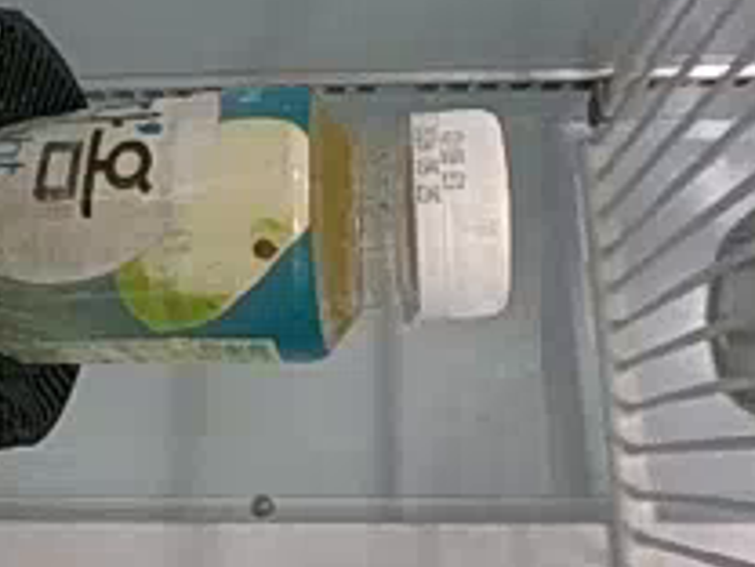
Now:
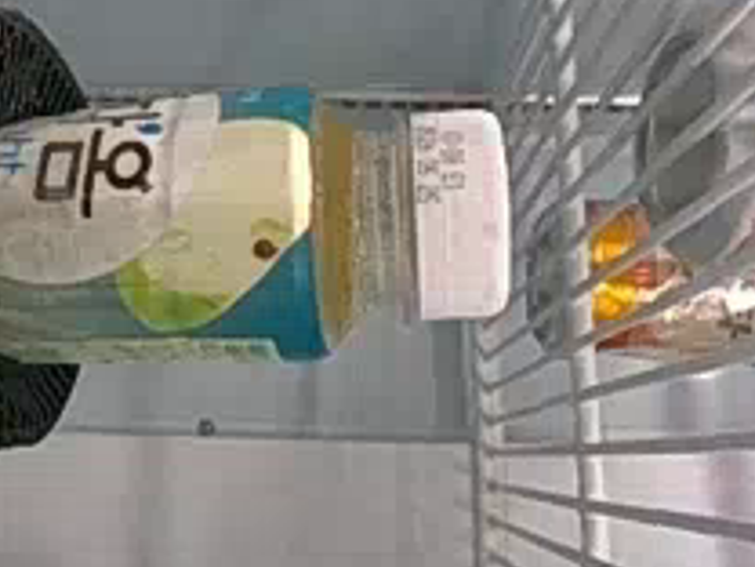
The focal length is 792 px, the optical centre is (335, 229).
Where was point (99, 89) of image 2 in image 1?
[117, 83]
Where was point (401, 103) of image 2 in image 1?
[494, 84]
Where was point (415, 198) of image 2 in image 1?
moved
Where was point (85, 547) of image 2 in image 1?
out of view
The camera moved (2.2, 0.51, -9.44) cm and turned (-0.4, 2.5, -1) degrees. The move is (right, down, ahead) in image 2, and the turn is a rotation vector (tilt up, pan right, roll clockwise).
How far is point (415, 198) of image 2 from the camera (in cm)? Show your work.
In image 1: it moved, so can't triangulate
Depth ≈ 13.6 cm
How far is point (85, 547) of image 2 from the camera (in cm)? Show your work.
In image 1: out of view, so can't triangulate
Depth ≈ 40.9 cm
